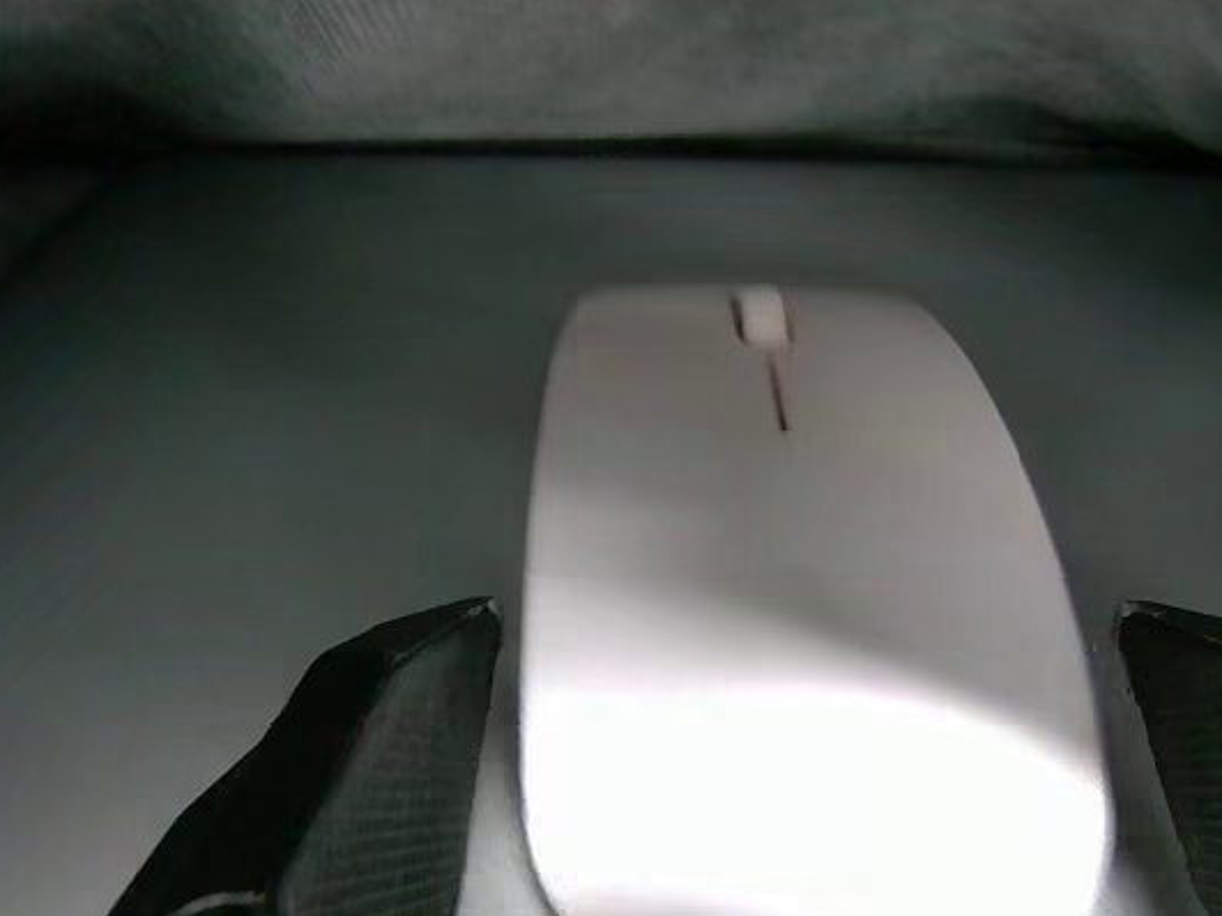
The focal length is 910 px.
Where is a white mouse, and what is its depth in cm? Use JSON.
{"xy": [813, 760], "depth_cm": 7.6}
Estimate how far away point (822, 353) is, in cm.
11.6
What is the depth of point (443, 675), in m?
0.088
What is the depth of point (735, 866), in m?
0.079
